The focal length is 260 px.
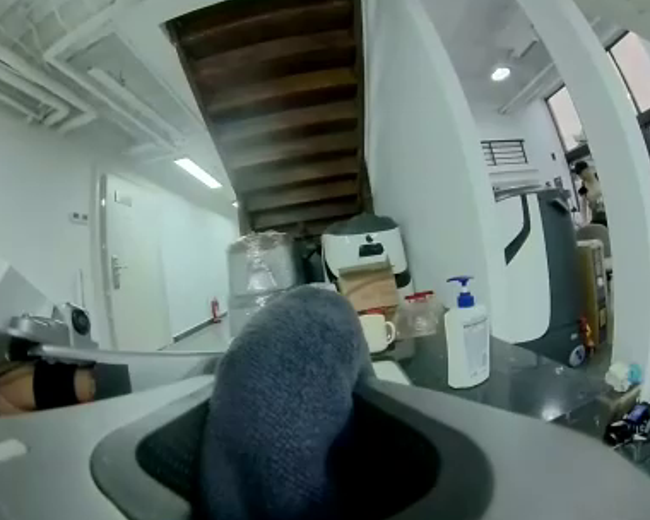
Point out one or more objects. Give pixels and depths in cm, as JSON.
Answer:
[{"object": "dark blue-grey cloth", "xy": [283, 406], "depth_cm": 6.8}, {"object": "small soap dispenser", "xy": [466, 332], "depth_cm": 42.5}]

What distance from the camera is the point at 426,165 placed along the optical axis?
52.99 inches

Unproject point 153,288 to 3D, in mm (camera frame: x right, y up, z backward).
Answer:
(-2003, -351, -2638)

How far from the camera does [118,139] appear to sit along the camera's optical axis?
2.160m

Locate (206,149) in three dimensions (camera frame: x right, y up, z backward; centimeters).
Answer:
(-148.4, 140.2, -288.9)

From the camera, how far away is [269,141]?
2.071 metres

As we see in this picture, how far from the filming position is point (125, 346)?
205.4cm

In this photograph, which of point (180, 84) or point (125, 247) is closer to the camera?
point (180, 84)

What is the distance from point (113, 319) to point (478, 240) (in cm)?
285.4

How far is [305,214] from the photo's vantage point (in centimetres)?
276.6

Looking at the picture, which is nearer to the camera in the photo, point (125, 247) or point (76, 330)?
point (76, 330)

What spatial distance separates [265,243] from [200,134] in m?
1.830

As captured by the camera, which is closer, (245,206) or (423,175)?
(423,175)

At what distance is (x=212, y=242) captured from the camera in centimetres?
437.5

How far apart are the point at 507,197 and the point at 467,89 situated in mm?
5576

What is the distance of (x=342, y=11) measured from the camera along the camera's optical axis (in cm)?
126.8

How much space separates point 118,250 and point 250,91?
2006 mm

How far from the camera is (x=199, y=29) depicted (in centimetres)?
119.4
